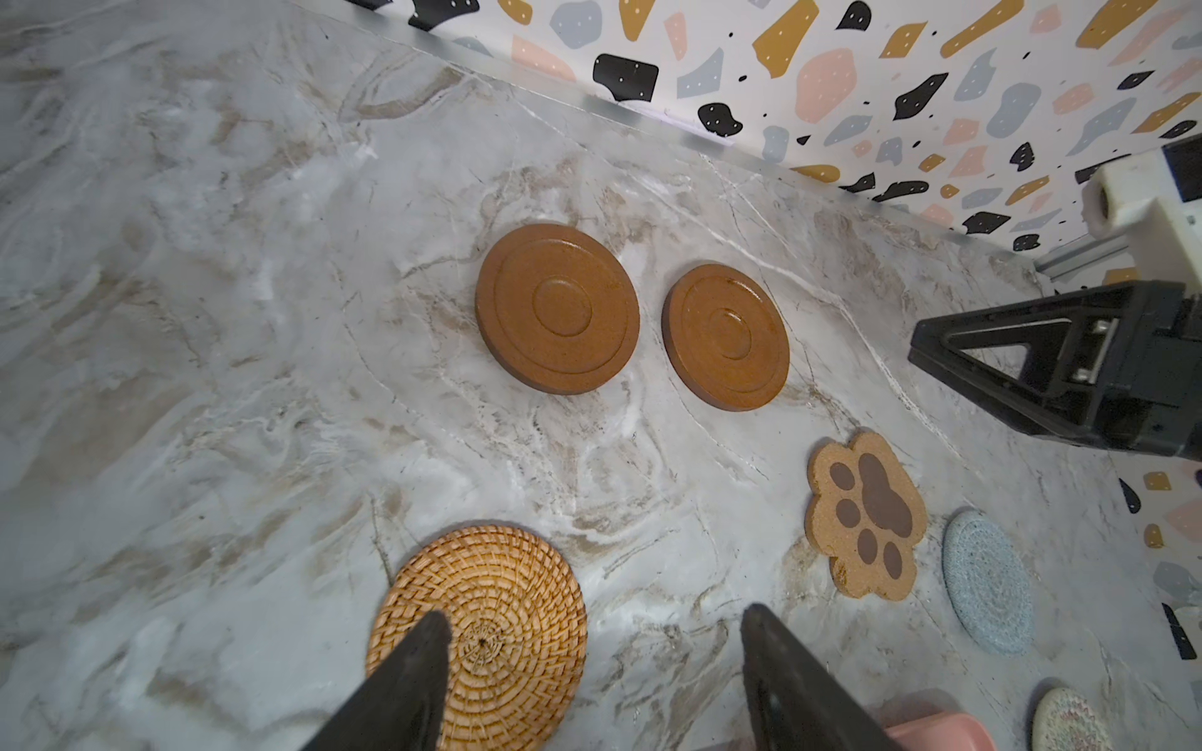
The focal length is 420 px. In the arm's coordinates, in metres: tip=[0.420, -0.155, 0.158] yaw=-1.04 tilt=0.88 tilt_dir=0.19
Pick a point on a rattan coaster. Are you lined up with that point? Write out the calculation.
Rattan coaster: at (479, 633)
Going straight down, the gripper lands at: (493, 588)
Gap right in the image ≈ -0.005 m
Gap up in the image ≈ -0.019 m
Image right, in the arm's axes = (cos(yaw), sin(yaw)) = (cos(-1.04), sin(-1.04)) = (0.506, -0.862)
Image up, in the arm's axes = (-sin(yaw), cos(yaw)) = (0.862, 0.506)
Move = gap right × image right + gap up × image up = -0.005 × (0.506, -0.862) + (-0.019) × (0.862, 0.506) = (-0.019, -0.005) m
New position = tip + move = (0.420, -0.155) + (-0.019, -0.005) = (0.401, -0.160) m
Distance to move = √((-0.019)² + (-0.005)²) = 0.01965 m
Lined up (within 0.02 m)? 0.01965 < 0.02, so yes
